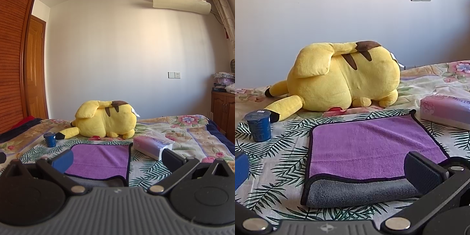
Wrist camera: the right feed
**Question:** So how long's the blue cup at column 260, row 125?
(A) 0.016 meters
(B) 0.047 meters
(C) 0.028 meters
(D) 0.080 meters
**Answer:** D

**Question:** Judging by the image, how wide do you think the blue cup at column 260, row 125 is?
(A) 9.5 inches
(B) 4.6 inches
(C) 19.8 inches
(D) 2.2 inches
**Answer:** D

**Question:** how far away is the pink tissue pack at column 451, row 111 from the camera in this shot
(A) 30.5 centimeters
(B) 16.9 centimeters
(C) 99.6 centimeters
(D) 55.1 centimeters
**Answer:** D

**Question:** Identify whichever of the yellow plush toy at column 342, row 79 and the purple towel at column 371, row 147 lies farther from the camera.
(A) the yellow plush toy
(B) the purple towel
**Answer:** A

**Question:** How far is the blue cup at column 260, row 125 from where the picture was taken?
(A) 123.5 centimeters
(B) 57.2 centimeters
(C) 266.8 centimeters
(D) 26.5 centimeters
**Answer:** B

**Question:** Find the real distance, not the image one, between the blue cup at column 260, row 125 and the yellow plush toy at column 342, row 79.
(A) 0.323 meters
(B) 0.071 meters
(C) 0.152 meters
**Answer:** A

